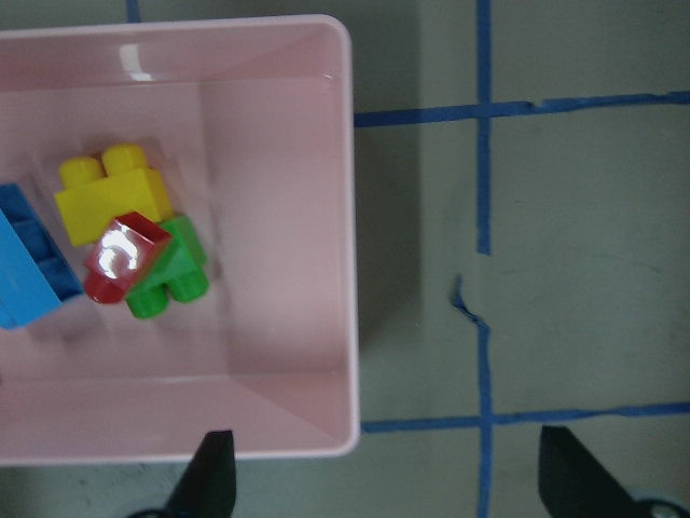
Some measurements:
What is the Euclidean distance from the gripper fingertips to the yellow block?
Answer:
10.8 inches
